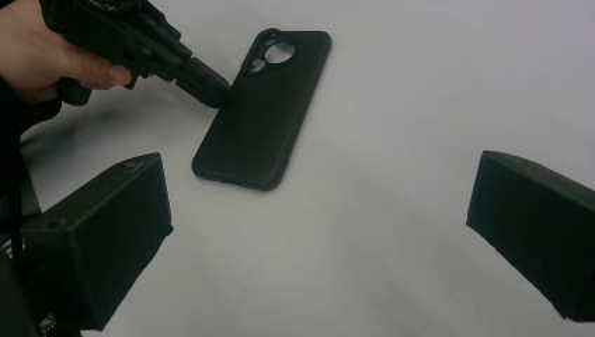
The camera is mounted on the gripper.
the surface at (435,264) camera distance	6.8 inches.
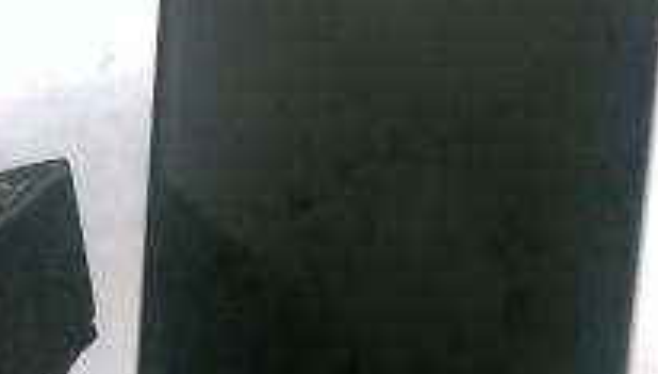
the surface at (87,167) camera distance	11.1 inches.
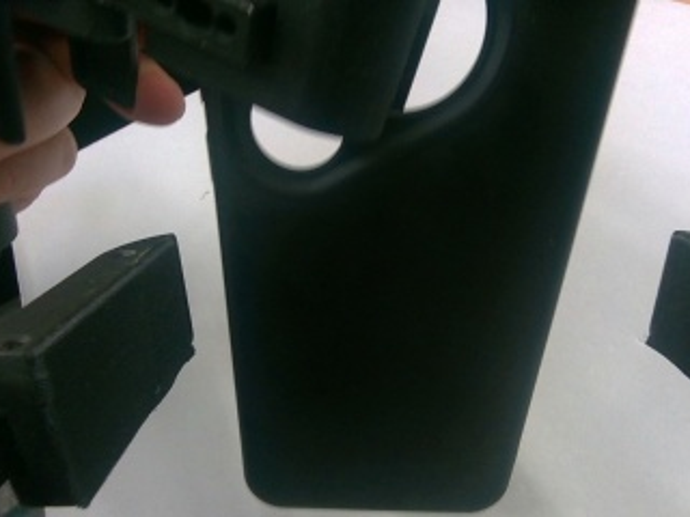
the surface at (158,177) camera distance	14.2 inches.
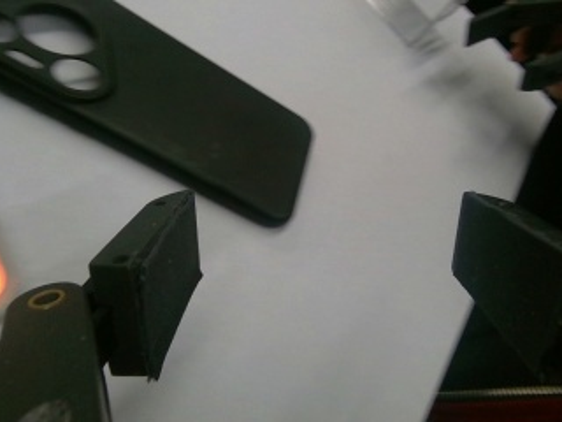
the surface at (527,224) camera distance	3.2 inches.
